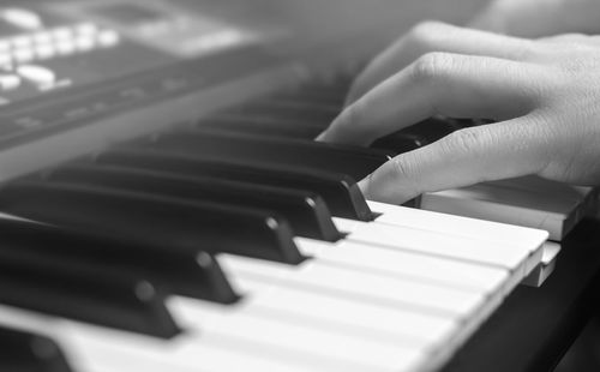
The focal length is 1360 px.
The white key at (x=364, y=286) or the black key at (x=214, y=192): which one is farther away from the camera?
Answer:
black key
